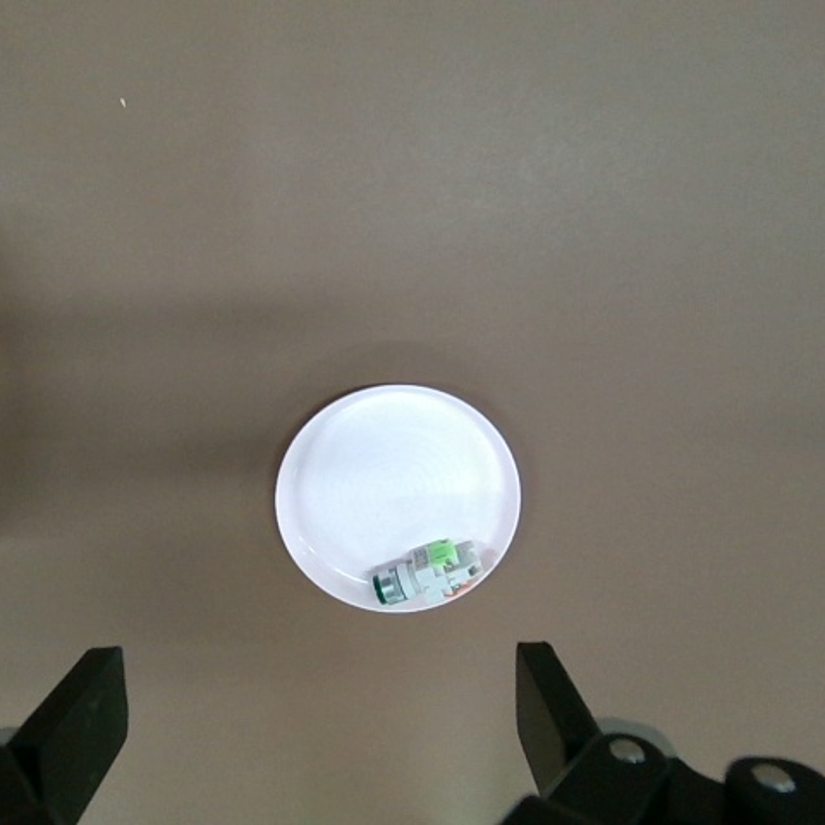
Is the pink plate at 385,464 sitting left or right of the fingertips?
Confirmed: right.
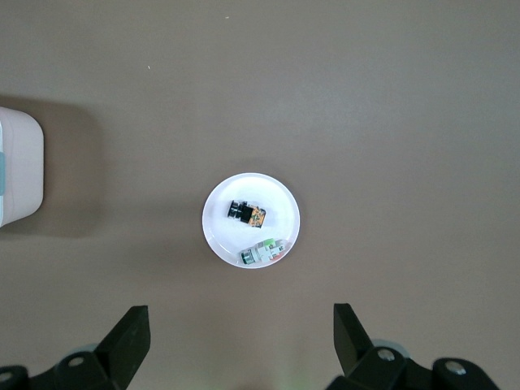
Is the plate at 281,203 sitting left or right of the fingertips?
Confirmed: right.
